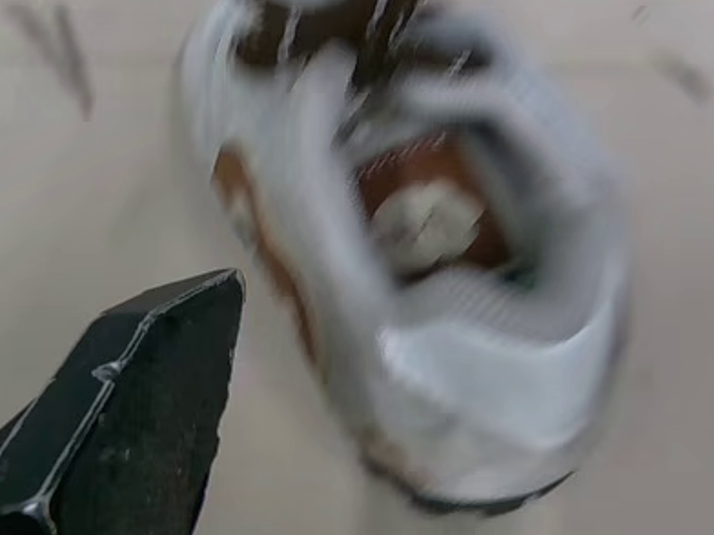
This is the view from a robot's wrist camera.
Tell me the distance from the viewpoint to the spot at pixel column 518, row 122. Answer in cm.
13.5 centimeters.
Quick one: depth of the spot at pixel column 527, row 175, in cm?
13.7 centimeters.
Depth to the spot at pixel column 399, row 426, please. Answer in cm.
12.4 centimeters.
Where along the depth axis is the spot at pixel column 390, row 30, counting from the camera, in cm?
13.4 centimeters.
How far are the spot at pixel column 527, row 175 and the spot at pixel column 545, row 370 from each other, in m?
0.041 meters.
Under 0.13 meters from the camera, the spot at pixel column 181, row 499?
Yes.
